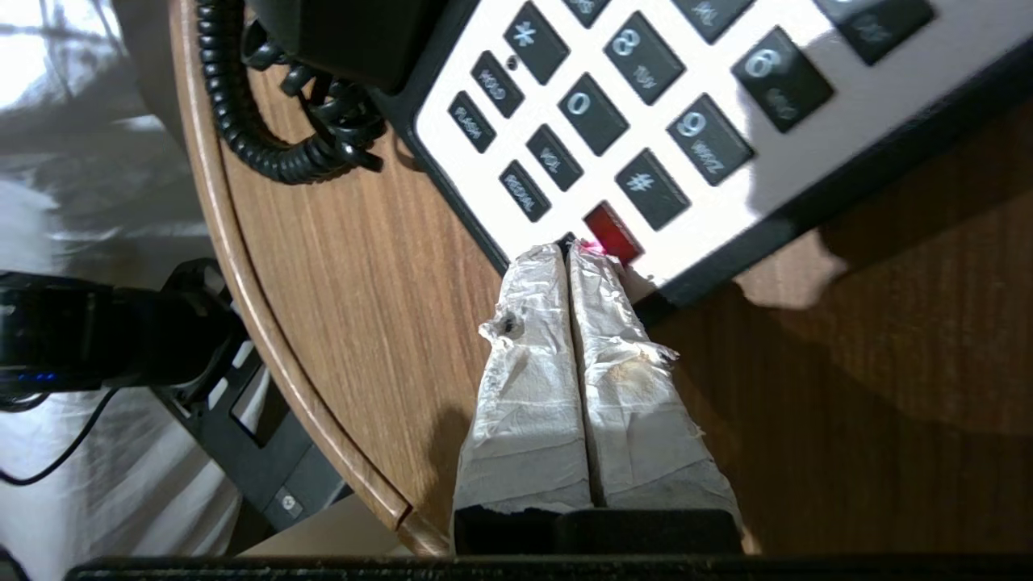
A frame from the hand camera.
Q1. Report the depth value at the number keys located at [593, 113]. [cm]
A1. 10.7 cm

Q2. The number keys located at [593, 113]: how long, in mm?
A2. 14 mm

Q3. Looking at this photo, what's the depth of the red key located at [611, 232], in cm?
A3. 11.6 cm

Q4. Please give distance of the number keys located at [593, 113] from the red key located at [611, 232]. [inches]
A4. 1.0 in

